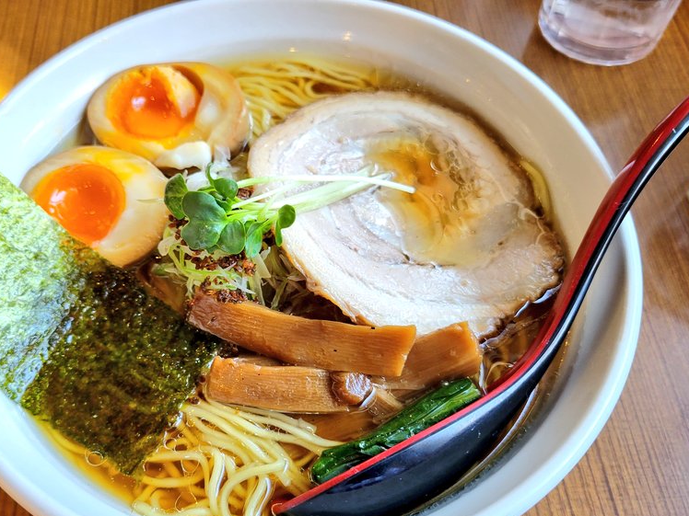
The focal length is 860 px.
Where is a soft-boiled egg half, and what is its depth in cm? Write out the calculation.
Position in the image: (171, 113)
Edge pixels: (87, 109), (248, 119)
Apparent size = √((248 − 87)² + (119 − 109)²) = 161 px
Real size ≈ 5.7 cm
Depth = focal length × real size ÷ apparent size = 860 × 5.7 ÷ 161 = 30.4 cm
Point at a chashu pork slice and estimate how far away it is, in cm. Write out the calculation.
Position in the image: (421, 230)
Edge pixels: (268, 131), (543, 292)
Apparent size = √((543 − 268)² + (292 − 131)²) = 319 px
Real size ≈ 10.6 cm
Depth = focal length × real size ÷ apparent size = 860 × 10.6 ÷ 319 = 28.6 cm
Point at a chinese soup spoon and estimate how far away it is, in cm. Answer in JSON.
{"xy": [510, 393], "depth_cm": 23.8}
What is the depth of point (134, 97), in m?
0.301
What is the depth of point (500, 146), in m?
0.297
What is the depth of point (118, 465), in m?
0.254
